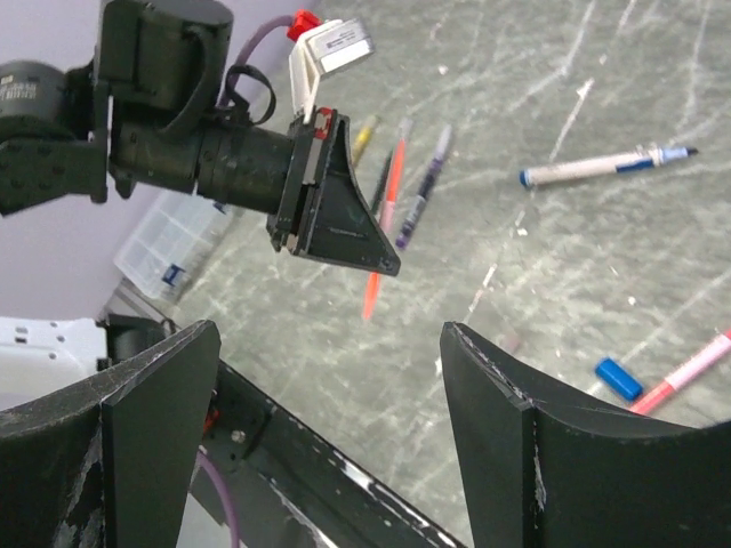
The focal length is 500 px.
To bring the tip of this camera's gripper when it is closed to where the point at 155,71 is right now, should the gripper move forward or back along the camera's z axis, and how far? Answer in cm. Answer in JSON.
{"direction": "forward", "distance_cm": 11.6}

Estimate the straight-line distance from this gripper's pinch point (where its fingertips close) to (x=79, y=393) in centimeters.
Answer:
7.3

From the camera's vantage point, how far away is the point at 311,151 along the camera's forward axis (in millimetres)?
317

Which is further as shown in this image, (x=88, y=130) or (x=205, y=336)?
(x=88, y=130)

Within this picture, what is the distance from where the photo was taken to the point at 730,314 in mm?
351

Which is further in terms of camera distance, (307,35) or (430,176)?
(430,176)

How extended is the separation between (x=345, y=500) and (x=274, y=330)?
7.96 inches

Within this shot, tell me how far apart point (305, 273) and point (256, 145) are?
0.27 meters

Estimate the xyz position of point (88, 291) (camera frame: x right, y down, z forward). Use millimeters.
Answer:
(-411, 26, 718)

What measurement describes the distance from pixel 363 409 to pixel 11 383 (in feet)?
0.97

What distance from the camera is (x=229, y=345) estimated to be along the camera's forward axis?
581 mm

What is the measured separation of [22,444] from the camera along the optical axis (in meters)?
0.06

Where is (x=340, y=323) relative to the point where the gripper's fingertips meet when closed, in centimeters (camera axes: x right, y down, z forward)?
(-1.5, 3.3, 36.5)

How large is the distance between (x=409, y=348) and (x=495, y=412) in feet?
1.22

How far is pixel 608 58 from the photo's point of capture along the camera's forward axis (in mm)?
492

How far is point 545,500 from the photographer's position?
7.3 cm

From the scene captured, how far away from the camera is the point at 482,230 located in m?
0.48

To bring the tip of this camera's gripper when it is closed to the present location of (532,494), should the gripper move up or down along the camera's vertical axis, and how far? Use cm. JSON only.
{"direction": "down", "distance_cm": 1.7}

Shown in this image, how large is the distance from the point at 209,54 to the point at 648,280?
1.147 feet

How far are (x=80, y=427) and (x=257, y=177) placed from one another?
0.857ft

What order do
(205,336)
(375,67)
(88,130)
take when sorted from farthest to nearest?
1. (375,67)
2. (88,130)
3. (205,336)

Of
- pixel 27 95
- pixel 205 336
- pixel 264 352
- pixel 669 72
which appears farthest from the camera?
pixel 264 352

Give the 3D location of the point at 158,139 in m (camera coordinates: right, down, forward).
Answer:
(-0.126, -0.081, 0.295)

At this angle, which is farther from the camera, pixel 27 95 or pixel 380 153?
pixel 380 153

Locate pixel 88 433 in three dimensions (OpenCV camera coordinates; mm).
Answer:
(-43, 25, 76)

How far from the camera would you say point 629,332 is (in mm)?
378

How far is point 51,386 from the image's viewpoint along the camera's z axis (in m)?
0.41
